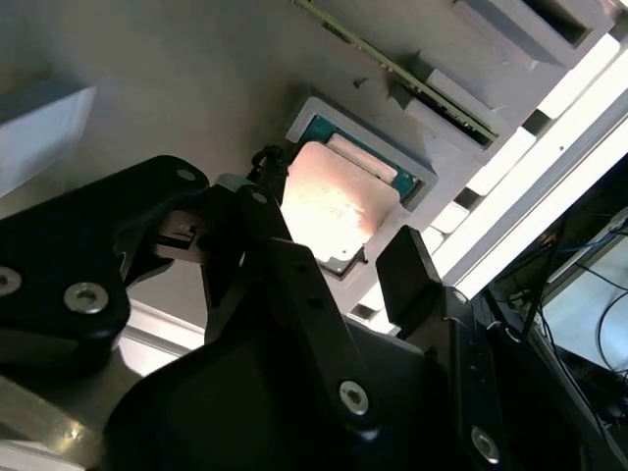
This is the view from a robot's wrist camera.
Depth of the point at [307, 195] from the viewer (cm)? 14.6
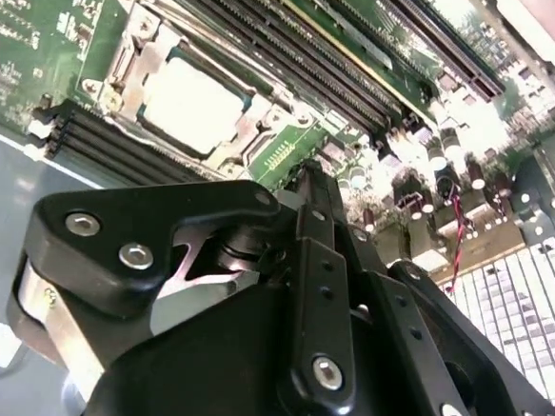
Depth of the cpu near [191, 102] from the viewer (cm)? 18.4
